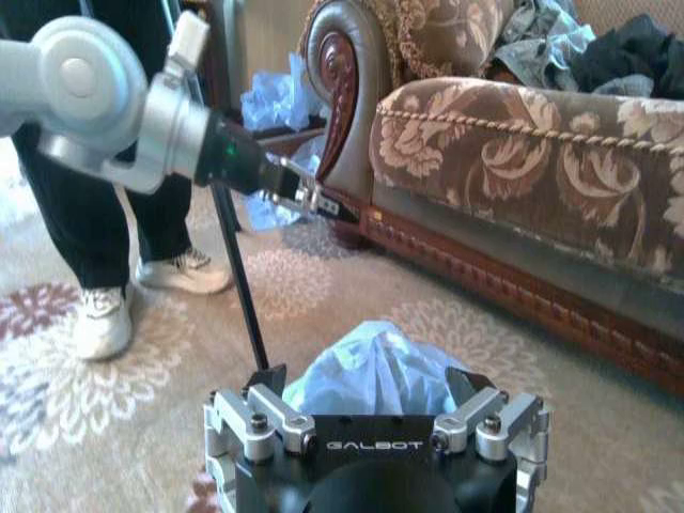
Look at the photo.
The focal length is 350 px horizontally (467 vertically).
<question>Can the camera see the garbage bag right now?</question>
<answer>yes</answer>
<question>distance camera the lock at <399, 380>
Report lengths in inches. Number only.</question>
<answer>can't see any lock</answer>
